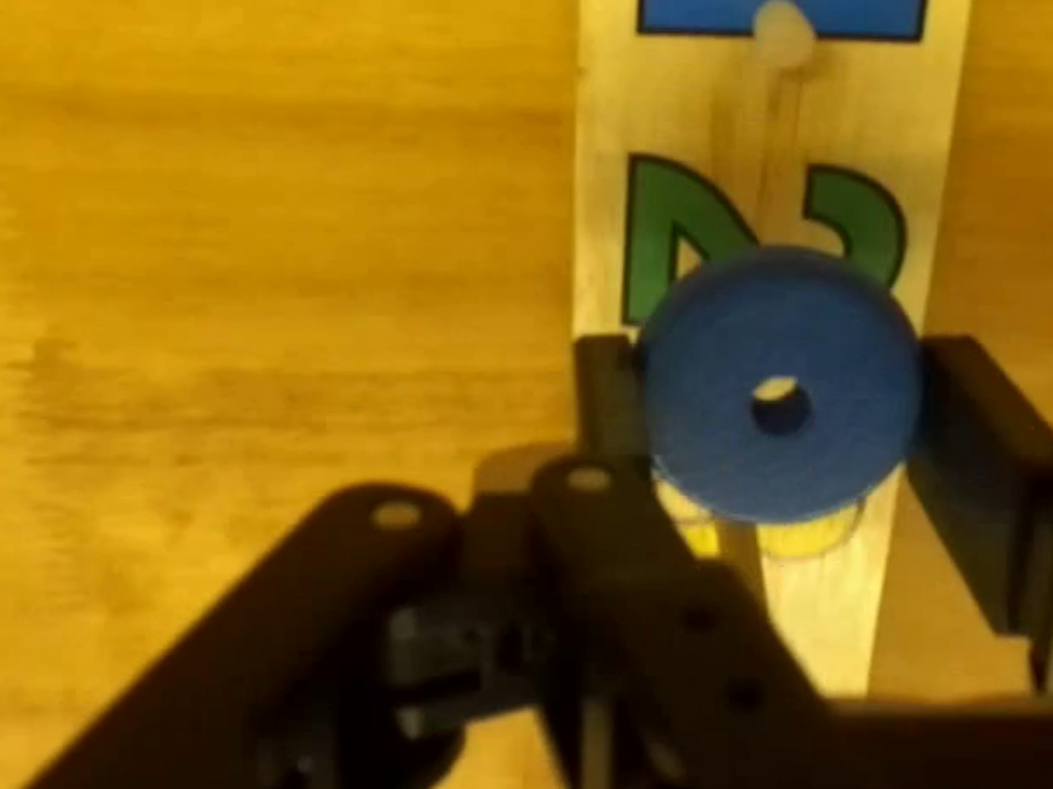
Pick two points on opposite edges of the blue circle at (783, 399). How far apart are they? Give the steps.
Physical size ≈ 3.6 cm
Edges: (772, 246), (792, 521)
Size in the image = √((792 − 772)² + (521 − 246)²) = 276 px
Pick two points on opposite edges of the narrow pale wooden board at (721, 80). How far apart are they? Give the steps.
Physical size ≈ 5.5 cm
Edges: (580, 78), (956, 85)
Size in the image = √((956 − 580)² + (85 − 78)²) = 376 px
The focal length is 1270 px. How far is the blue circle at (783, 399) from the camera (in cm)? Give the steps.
Distance from the camera = focal length × physical size ÷ size in the image = 1270 × 3.6 ÷ 276 = 16.6 cm
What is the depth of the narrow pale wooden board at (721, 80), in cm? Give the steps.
Distance from the camera = focal length × physical size ÷ size in the image = 1270 × 5.5 ÷ 376 = 18.6 cm
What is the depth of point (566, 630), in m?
0.11
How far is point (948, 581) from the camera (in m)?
0.22
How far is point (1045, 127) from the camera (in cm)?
18.9
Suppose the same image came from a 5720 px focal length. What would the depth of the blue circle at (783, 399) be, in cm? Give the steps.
Distance from the camera = focal length × physical size ÷ size in the image = 5720 × 3.6 ÷ 276 = 74.6 cm
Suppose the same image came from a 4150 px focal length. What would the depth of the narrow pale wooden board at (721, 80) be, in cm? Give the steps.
Distance from the camera = focal length × physical size ÷ size in the image = 4150 × 5.5 ÷ 376 = 60.7 cm
